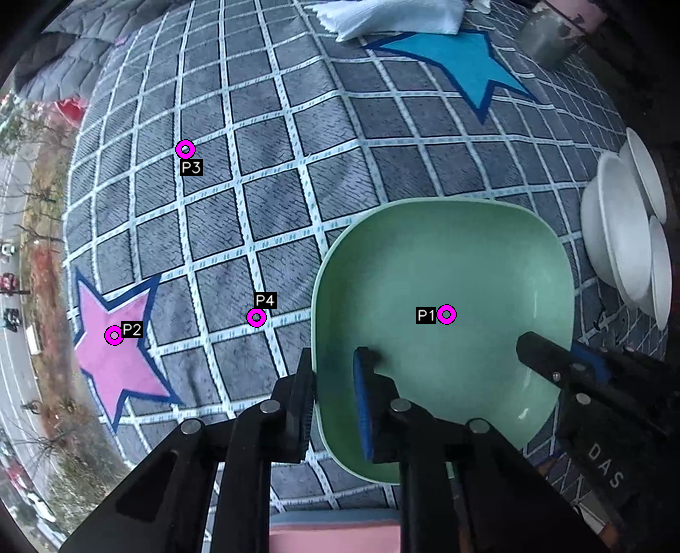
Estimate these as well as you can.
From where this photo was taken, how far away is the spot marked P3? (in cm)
14.0 centimeters
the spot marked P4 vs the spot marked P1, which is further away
the spot marked P4
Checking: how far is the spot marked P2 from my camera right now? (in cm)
13.5 centimeters
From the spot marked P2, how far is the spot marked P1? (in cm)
21.3 centimeters
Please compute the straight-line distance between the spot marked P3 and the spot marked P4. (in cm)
12.6 centimeters
